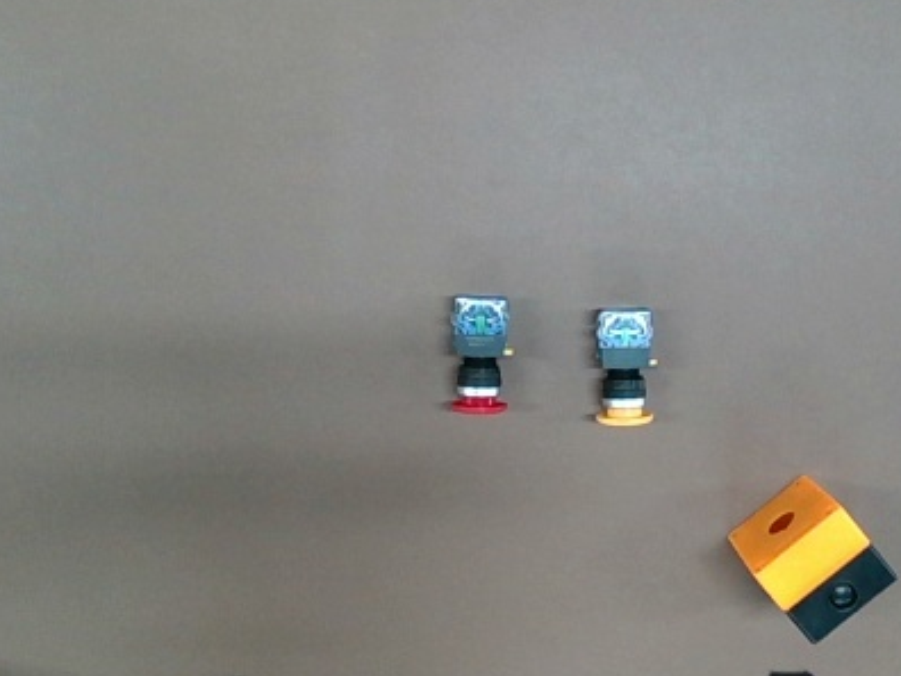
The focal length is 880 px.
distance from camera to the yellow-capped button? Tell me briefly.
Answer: Depth: 0.576 metres.
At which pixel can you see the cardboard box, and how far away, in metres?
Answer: I can't find the cardboard box in this picture.
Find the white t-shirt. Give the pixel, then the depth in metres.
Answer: I don't see any white t-shirt in this image.
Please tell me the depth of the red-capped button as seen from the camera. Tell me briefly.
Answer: Roughly 0.571 metres.
